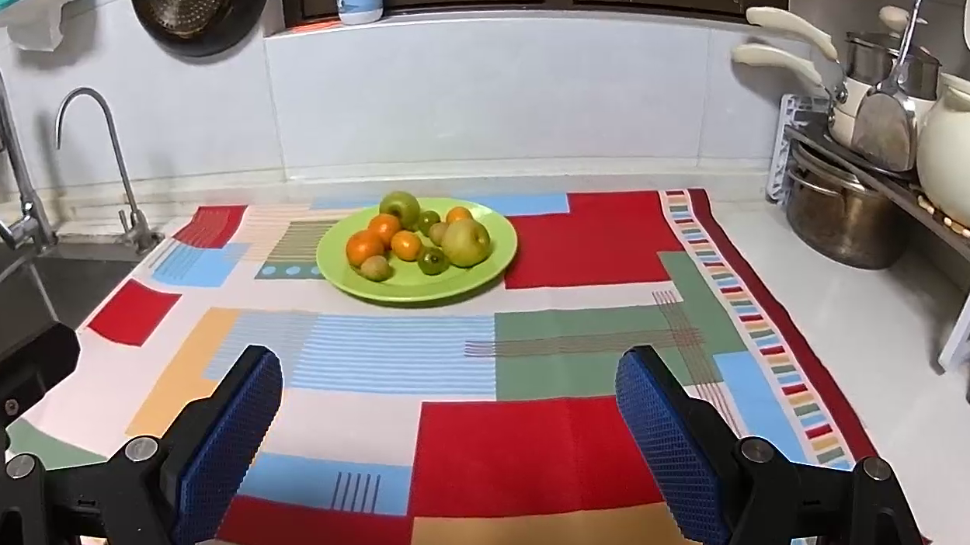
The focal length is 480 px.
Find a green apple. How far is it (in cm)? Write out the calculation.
Position in the image: (465, 242)
Edge pixels: (455, 220), (477, 264)
Size in pixels = √((477 − 455)² + (264 − 220)²) = 49 px
True size ≈ 5.0 cm
Depth = focal length × true size ÷ size in pixels = 480 × 5.0 ÷ 49 = 49.0 cm
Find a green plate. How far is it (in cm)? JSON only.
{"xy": [409, 284], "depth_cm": 47.4}
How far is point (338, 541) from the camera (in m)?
0.233
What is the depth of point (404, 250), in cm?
50.5
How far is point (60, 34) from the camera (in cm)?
52.0
